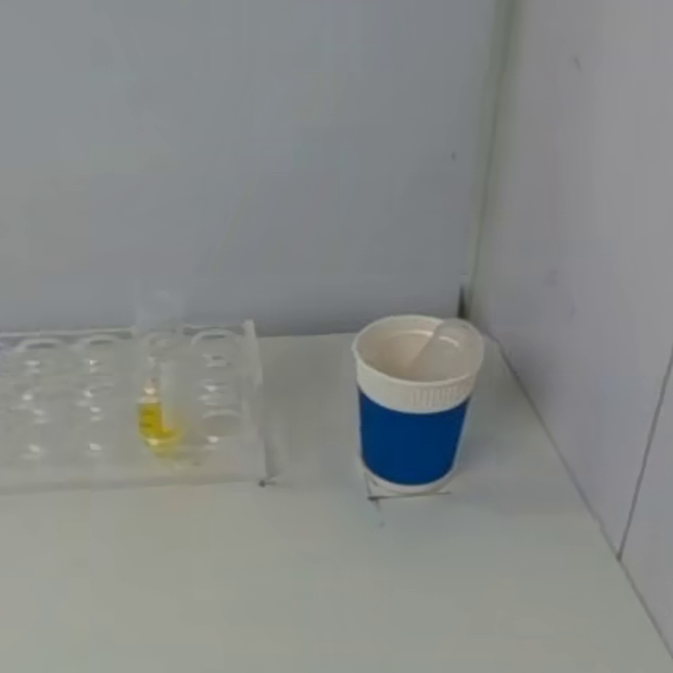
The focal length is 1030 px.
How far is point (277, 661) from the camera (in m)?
0.531
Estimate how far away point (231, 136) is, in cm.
72.8
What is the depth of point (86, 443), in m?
0.654
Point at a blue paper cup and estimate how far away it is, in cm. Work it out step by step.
Location: (414, 403)
Edges: (418, 316), (418, 493)
Size in pixels = 493 - 316 = 177 px
Physical size: about 11.0 cm
Depth = focal length * physical size / size in pixels = 1030 * 11.0 / 177 = 64.0 cm
